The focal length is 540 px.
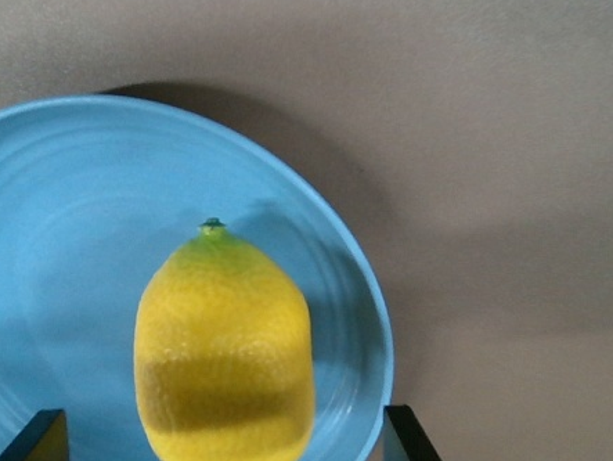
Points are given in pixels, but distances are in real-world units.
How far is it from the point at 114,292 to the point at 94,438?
77mm

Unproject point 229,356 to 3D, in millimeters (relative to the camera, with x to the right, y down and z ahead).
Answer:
(-23, 38, 159)

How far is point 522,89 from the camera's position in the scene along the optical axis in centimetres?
17.9

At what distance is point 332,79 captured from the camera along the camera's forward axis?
0.18 meters

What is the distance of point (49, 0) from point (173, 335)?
0.12 meters

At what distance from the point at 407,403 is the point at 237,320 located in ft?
0.34

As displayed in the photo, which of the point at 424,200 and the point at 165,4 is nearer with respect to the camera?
the point at 165,4

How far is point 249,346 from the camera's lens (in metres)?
0.16

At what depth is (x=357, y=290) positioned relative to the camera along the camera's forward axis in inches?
7.35

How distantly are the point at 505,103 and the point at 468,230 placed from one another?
0.152 ft

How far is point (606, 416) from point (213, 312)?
16.9cm

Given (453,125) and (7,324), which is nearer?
(453,125)

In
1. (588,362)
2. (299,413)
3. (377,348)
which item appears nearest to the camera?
(299,413)

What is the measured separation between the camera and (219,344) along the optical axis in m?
0.16

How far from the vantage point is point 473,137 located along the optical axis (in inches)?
7.33

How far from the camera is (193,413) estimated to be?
16.0 centimetres

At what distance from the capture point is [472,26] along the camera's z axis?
17.3 cm

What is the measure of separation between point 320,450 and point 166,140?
0.14 metres

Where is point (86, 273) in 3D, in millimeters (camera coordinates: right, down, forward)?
(-89, 17, 209)

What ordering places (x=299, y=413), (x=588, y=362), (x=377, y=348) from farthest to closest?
(x=588, y=362)
(x=377, y=348)
(x=299, y=413)

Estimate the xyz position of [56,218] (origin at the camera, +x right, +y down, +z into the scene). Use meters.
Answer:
(-0.097, -0.005, 0.200)

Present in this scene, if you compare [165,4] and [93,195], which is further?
[93,195]

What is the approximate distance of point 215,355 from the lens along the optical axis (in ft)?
0.52
